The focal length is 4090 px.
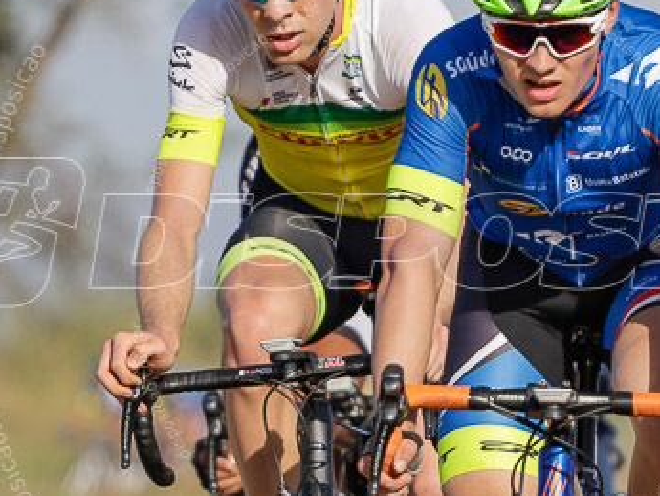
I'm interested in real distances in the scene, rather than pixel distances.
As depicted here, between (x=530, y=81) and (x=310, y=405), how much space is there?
3.55 feet

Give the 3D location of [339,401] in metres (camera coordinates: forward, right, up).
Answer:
(9.38, 0.02, -0.35)

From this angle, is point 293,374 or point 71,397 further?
point 71,397

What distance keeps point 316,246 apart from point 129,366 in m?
1.86

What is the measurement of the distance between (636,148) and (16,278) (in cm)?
3060

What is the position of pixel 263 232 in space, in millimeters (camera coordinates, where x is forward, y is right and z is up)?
(11330, -185, 42)

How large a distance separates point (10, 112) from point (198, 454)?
108 feet

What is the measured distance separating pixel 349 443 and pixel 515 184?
2227 mm

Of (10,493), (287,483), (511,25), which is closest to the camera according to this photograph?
(511,25)

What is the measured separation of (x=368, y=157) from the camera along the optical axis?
437 inches

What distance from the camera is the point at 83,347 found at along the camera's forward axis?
42.3 m

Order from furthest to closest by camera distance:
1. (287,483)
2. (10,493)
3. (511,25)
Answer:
(10,493) > (287,483) > (511,25)

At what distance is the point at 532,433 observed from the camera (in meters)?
9.49

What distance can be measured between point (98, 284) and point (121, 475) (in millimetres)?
22995

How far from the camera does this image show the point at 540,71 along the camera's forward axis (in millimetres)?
8972

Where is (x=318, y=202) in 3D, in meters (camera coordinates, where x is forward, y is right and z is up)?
(11.47, -0.03, 0.13)

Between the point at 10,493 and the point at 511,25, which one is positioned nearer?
the point at 511,25

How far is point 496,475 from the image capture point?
946 centimetres

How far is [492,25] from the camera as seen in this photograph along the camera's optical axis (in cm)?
896

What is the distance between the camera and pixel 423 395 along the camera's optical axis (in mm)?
8519

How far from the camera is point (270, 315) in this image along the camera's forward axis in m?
10.9

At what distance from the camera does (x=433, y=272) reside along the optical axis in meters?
9.19
